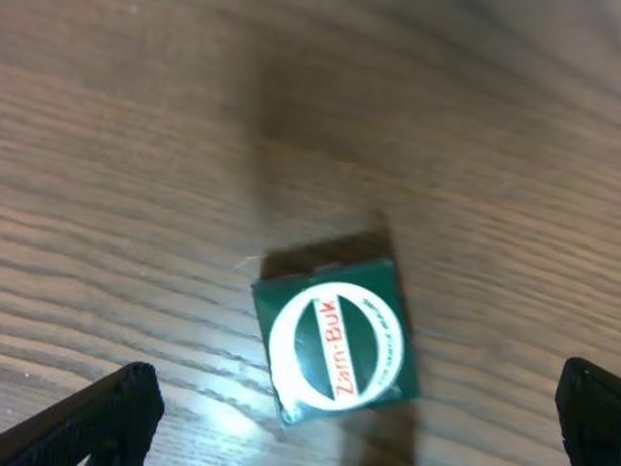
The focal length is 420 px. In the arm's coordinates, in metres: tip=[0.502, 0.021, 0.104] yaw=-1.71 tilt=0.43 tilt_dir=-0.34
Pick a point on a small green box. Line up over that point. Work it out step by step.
Small green box: at (335, 339)
Going straight down, the gripper lands at: (328, 306)
Error right in the picture ≈ 0.003 m
Error up in the picture ≈ -0.015 m
Picture right, in the arm's axes = (cos(yaw), sin(yaw)) = (cos(-1.71), sin(-1.71)) = (-0.139, -0.990)
Picture up, in the arm's axes = (-sin(yaw), cos(yaw)) = (0.990, -0.139)
Move = error right × picture right + error up × picture up = 0.003 × (-0.139, -0.990) + (-0.015) × (0.990, -0.139) = (-0.015, -0.001) m
Target = tip + move = (0.502, 0.021) + (-0.015, -0.001) = (0.487, 0.020) m
Distance to move = √((-0.015)² + (-0.001)²) = 0.015 m
Lined up already (within 0.02 m)? 0.015 < 0.02, so yes
